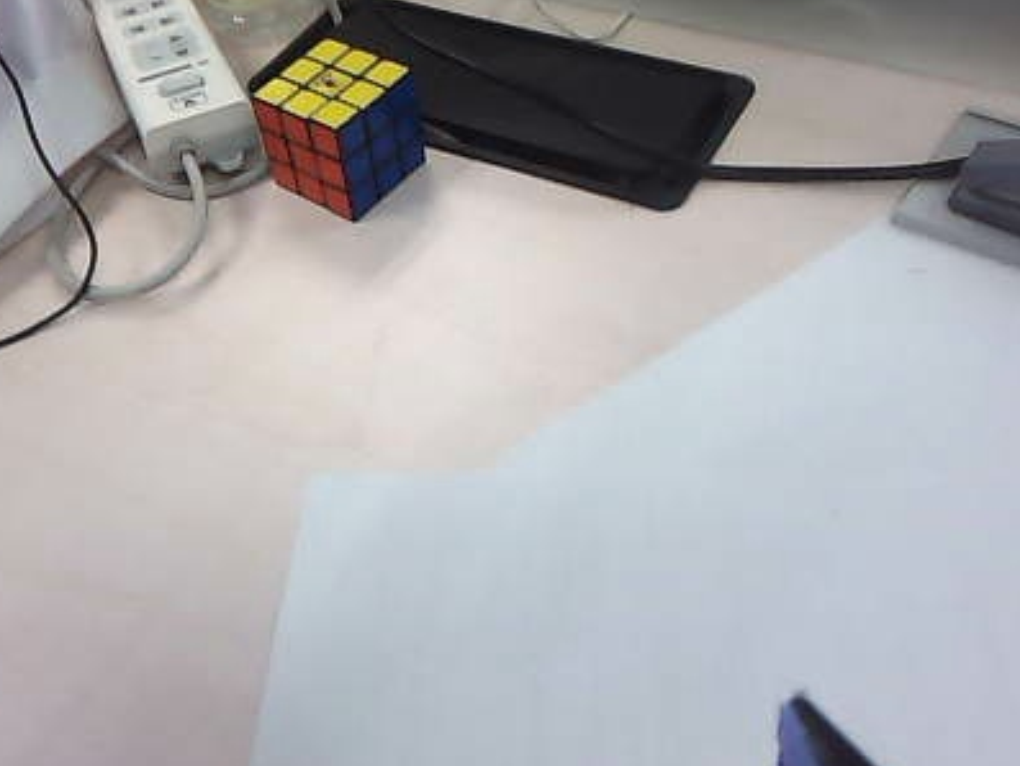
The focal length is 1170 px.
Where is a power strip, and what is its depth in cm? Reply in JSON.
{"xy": [175, 80], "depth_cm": 60.9}
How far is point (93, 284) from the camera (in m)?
0.570
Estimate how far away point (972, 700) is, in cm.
37.7
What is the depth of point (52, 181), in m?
0.585
